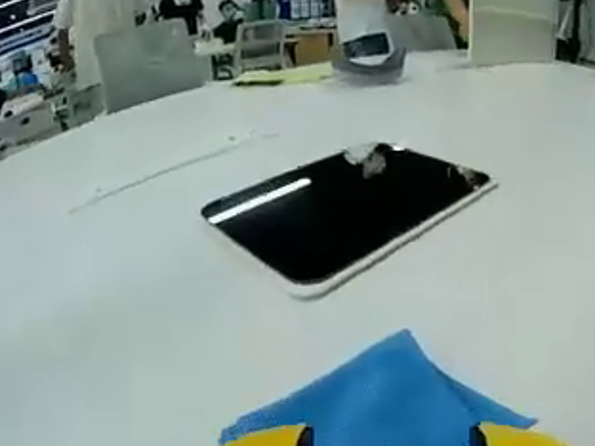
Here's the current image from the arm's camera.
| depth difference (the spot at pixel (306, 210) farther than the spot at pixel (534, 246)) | 75 millimeters. |
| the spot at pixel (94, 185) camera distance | 471 millimeters. |
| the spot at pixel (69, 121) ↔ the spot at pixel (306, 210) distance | 2433 millimeters. |
